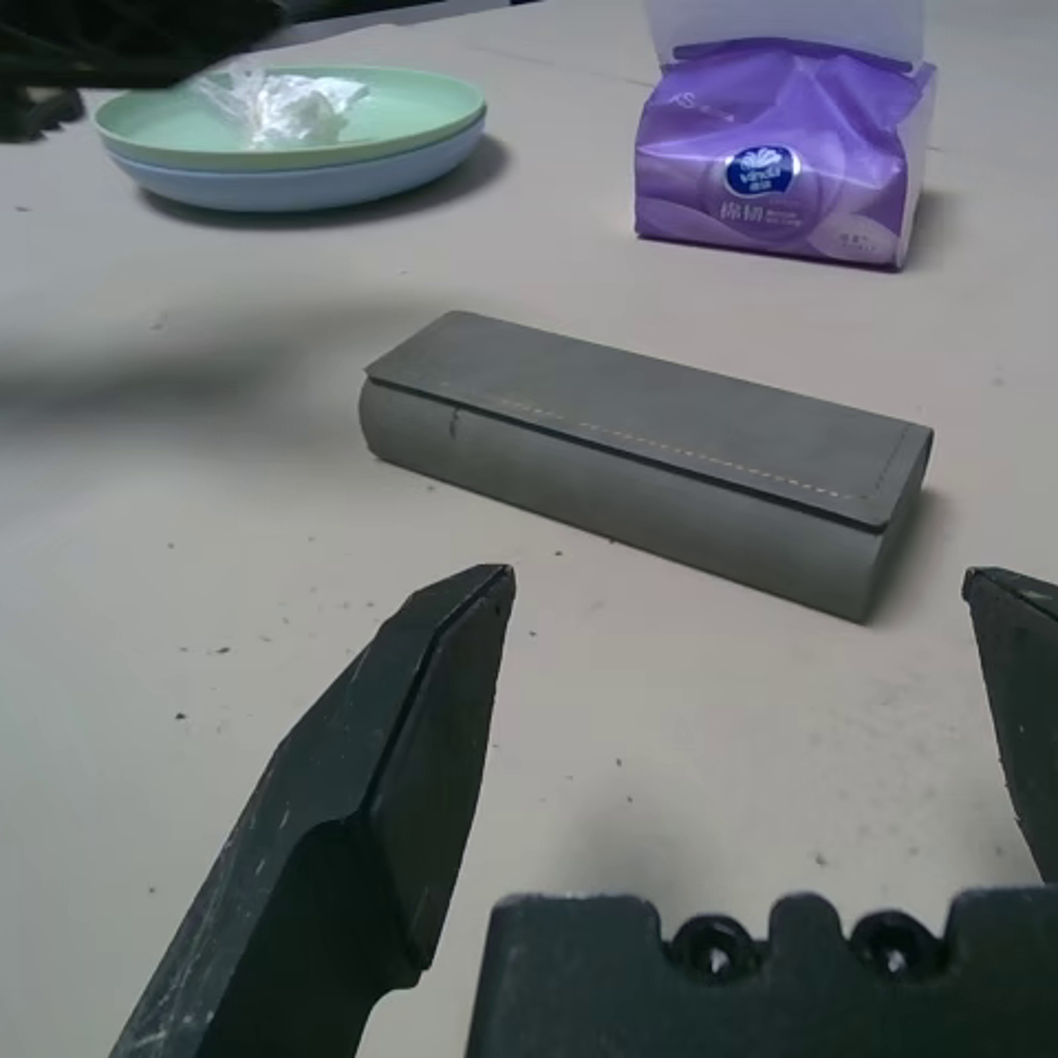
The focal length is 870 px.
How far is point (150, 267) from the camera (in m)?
0.354
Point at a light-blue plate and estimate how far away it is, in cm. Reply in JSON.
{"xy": [221, 190], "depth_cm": 37.8}
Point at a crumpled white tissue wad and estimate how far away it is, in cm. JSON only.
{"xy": [281, 100], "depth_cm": 39.9}
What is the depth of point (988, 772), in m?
0.170
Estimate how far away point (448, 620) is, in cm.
10.2
